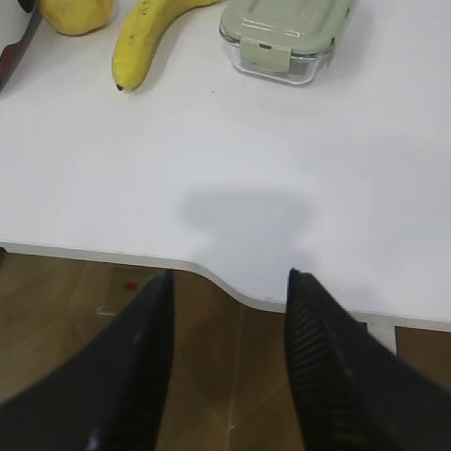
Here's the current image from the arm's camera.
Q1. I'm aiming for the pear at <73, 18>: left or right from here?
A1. Left

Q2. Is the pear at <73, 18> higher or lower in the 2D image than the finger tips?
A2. Higher

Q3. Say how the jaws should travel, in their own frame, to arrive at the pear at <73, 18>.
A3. Left by 0.145 m, up by 0.055 m, forward by 0.398 m

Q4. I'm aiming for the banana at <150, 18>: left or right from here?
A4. Left

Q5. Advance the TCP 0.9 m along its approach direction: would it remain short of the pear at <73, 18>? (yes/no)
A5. No

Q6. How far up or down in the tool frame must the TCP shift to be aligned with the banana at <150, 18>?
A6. Up by 0.056 m

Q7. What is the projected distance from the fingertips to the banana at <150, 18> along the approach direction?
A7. 0.378 m

